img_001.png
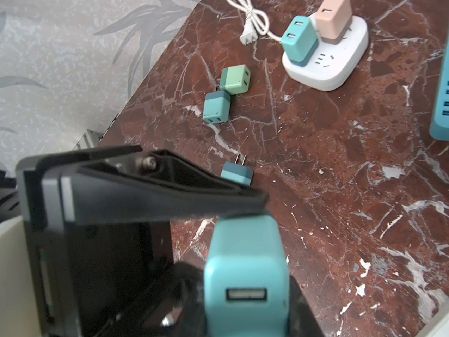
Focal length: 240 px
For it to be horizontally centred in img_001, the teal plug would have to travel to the left.
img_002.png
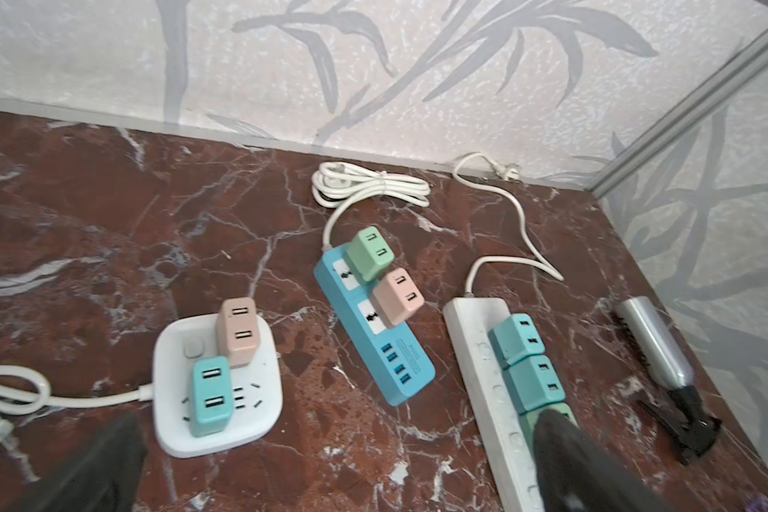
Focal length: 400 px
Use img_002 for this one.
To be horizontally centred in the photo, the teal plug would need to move right.
